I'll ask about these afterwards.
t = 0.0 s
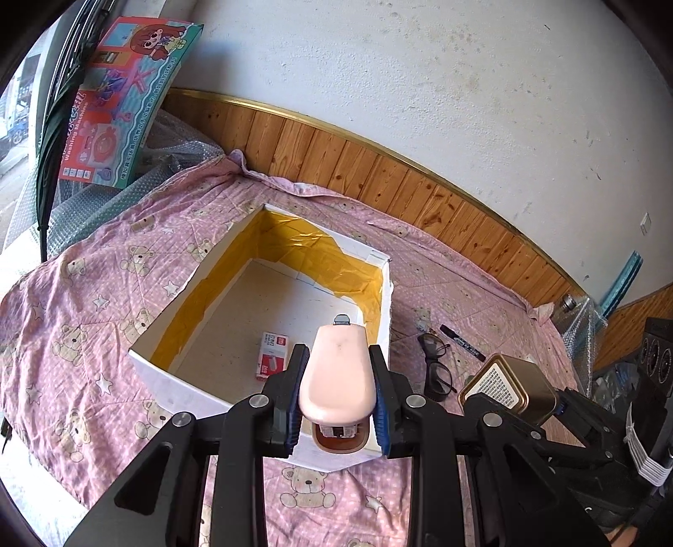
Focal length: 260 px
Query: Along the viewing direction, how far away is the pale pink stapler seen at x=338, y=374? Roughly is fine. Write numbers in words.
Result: ninety-two millimetres
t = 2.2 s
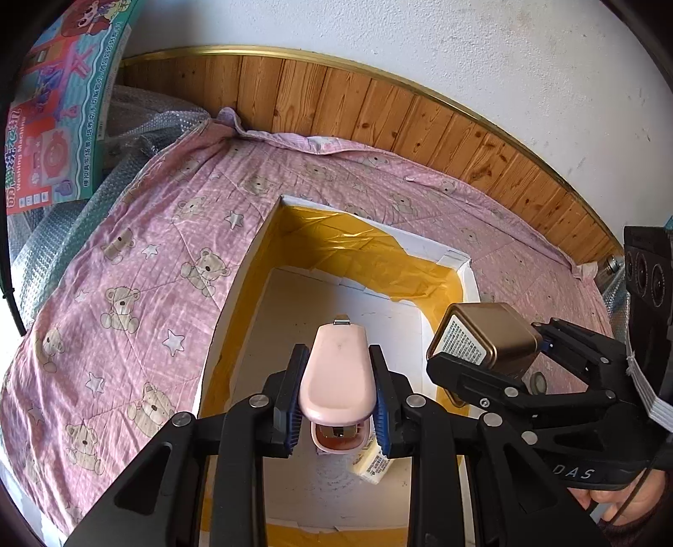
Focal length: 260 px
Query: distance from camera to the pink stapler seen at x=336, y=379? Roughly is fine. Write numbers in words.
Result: eighty-eight millimetres
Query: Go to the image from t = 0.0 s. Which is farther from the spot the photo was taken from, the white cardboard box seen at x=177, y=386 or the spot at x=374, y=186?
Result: the spot at x=374, y=186
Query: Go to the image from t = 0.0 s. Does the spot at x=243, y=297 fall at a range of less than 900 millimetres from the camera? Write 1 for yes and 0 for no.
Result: 1
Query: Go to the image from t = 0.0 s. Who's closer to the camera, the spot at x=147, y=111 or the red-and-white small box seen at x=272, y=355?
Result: the red-and-white small box seen at x=272, y=355
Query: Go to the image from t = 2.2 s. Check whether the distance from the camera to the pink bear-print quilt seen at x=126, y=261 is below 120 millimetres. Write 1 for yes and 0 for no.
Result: 0
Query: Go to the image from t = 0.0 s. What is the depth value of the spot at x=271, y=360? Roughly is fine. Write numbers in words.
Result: three hundred thirteen millimetres
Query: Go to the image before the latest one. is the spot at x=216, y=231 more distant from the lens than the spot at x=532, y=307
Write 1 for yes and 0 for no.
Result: 0
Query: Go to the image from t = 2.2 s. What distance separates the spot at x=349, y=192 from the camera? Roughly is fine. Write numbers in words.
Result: four hundred forty-eight millimetres
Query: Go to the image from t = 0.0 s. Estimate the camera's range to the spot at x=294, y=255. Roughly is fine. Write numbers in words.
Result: four hundred twenty-six millimetres
